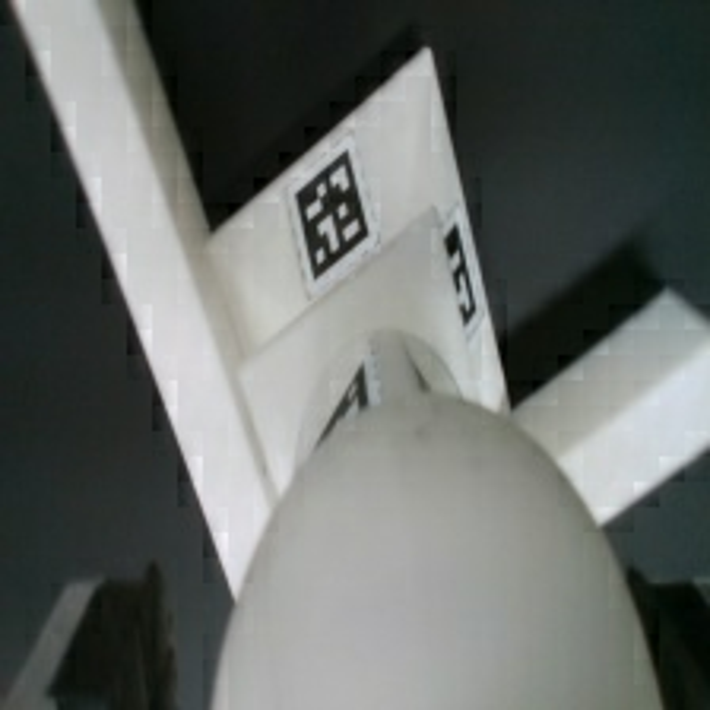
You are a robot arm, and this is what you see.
How far away from the viewer does point [55, 217] sit in m? Return JSON. -> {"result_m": 0.180}
In this picture, how far from the camera is point [470, 163] in m? Return JSON. -> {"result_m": 0.184}
checking depth order, point [359, 442] or point [626, 71] nearer the camera? Return JSON. -> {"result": "point [359, 442]"}
Is point [277, 226] or point [131, 556] the nearer one? Return JSON. -> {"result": "point [277, 226]"}
How long would a straight line from point [359, 442] to point [207, 226] be in m? Return JSON. -> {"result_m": 0.134}
What's the camera depth reading for point [207, 226] in m? Return JSON. -> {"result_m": 0.182}
